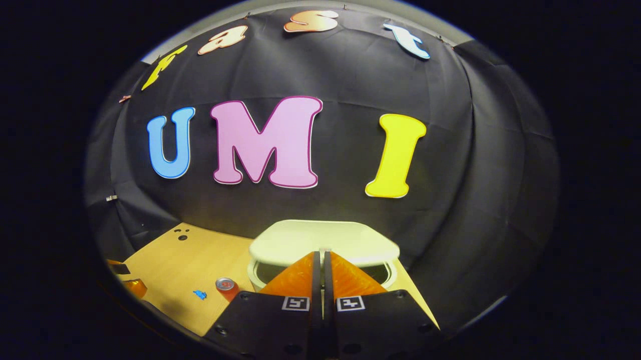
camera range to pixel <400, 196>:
49.9 cm
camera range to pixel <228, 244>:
58.5 cm
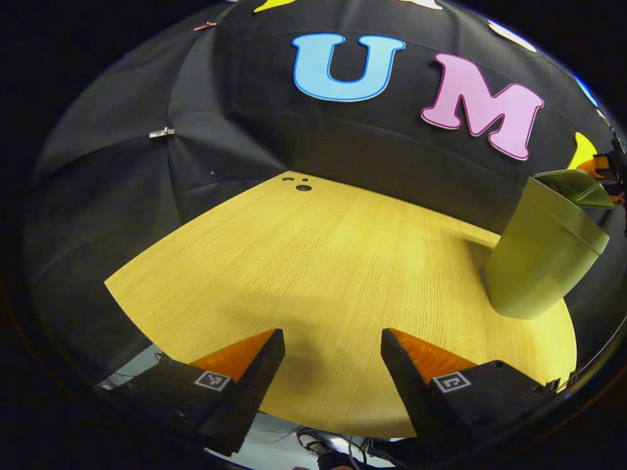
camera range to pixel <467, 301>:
31.9 cm
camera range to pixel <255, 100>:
56.3 cm
